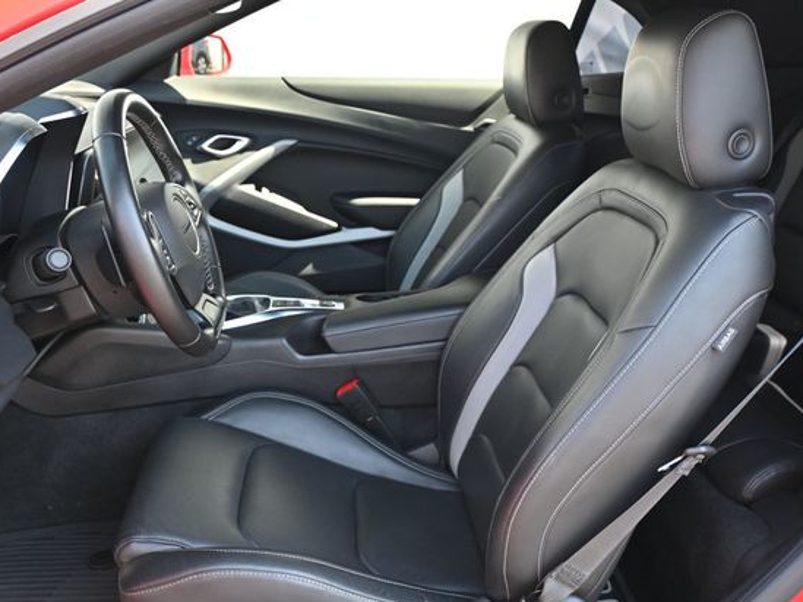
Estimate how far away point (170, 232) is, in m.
1.025
